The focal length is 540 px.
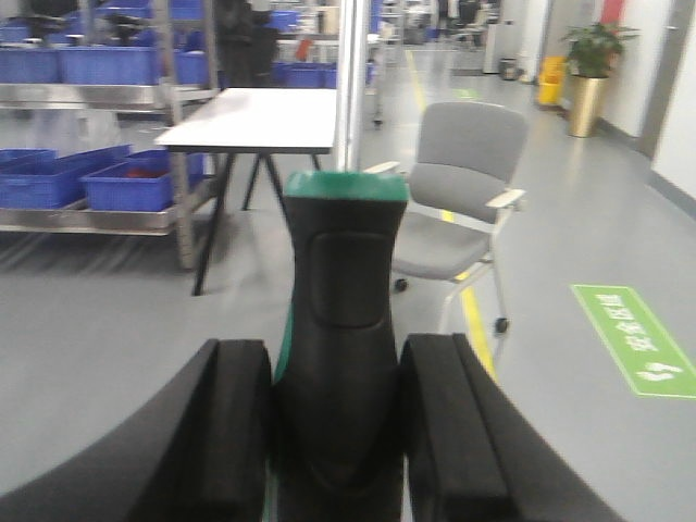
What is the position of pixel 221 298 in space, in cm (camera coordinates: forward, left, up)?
(232.3, 50.1, -26.5)

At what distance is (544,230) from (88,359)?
2338 mm

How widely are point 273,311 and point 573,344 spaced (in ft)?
3.832

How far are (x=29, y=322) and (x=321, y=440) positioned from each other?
94.46 inches

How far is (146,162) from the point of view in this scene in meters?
2.688

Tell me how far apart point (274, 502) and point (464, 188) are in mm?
1956

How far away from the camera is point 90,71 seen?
2.076m

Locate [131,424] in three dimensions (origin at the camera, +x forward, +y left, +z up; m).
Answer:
(0.081, 0.031, -0.028)

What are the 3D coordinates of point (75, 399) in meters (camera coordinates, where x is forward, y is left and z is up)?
(1.746, 0.844, -0.524)

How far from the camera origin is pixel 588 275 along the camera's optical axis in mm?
2526

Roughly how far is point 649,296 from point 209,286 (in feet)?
6.344

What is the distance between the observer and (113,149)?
291.9 centimetres

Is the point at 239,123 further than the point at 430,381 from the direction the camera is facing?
Yes

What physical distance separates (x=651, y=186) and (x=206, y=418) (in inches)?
161.90

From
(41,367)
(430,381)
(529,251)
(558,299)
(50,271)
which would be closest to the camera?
(430,381)

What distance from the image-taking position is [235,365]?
0.102m

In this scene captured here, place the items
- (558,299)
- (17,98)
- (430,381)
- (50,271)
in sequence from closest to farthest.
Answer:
(430,381), (17,98), (558,299), (50,271)

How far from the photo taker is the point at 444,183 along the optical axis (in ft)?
6.661

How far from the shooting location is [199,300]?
90.67 inches

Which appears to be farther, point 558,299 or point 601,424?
point 558,299

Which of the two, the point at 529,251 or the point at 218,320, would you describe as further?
the point at 529,251

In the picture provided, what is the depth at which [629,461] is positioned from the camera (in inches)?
60.38

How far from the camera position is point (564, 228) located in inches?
118.40
